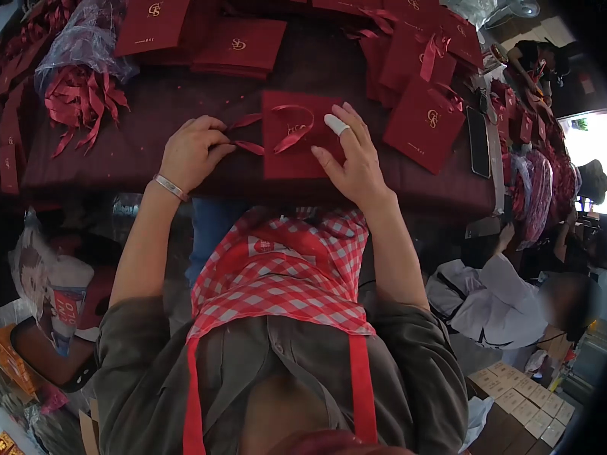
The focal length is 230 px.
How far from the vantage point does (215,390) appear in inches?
6.05

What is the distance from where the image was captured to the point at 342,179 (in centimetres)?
30.9

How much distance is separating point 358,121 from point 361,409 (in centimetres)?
33.9

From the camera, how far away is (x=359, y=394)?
162mm

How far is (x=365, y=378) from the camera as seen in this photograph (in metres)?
0.17

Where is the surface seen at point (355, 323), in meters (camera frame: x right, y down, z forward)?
(0.060, 0.105, 0.238)

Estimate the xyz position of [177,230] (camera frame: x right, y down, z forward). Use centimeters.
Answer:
(-69.9, 1.2, 116.2)

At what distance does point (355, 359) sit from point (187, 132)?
1.087 feet

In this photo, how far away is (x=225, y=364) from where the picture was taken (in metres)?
0.18

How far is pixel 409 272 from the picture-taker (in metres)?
0.32

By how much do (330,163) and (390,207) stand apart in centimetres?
10.7

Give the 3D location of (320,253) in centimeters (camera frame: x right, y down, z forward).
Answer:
(3.7, 5.7, 50.6)

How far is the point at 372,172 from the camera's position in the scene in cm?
29.6

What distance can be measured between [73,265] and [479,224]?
1.37 metres

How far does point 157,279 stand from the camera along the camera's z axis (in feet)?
0.90

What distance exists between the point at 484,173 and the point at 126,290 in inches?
28.58

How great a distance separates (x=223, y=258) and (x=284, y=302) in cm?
23.3

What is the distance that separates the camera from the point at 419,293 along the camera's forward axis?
325mm
